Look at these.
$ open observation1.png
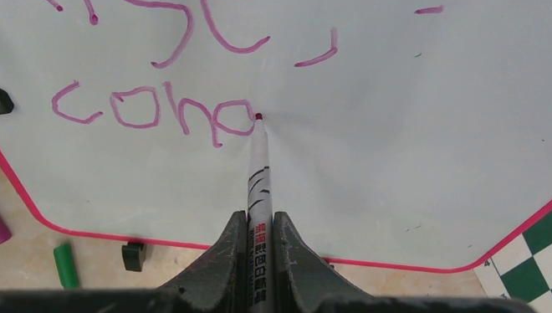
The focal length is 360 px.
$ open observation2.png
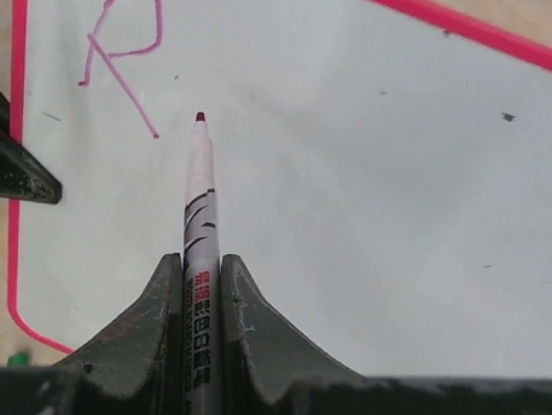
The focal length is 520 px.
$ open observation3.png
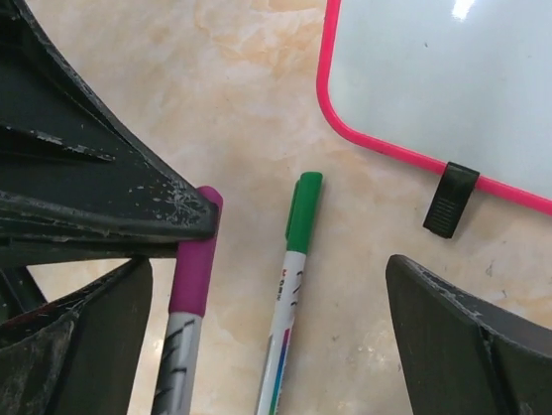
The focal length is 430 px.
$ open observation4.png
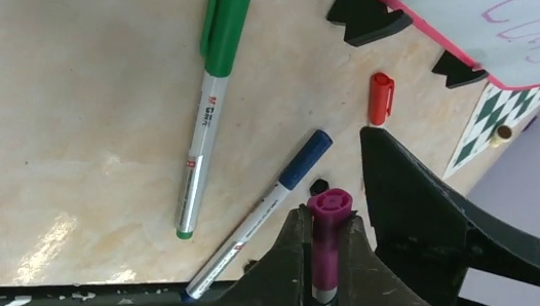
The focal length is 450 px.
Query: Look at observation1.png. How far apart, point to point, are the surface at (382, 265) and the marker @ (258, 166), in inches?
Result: 7.6
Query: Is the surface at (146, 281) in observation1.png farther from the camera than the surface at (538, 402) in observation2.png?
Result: yes
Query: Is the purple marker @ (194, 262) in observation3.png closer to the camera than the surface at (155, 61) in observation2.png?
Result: yes
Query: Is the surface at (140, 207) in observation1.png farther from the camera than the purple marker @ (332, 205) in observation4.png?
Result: yes
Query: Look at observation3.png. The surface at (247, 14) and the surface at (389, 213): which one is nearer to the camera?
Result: surface at (389, 213)
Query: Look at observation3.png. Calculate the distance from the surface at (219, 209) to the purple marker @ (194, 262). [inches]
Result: 0.8
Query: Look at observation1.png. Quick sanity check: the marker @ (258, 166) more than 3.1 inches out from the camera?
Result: yes
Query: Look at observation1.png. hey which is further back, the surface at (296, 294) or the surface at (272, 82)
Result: surface at (272, 82)
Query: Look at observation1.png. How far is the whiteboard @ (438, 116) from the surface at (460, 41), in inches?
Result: 1.6
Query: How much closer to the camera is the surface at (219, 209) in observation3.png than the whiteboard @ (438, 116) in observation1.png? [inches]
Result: 1.6
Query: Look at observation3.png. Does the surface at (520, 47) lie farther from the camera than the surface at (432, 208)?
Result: no
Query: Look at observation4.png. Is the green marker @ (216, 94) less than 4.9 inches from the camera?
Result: no
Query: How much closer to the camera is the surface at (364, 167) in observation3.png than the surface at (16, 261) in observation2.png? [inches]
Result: 2.7
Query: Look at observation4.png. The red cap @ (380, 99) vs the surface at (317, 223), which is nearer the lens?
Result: surface at (317, 223)
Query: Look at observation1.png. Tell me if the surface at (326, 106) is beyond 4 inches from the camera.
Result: yes
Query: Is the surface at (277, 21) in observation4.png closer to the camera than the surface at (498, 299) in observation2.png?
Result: yes
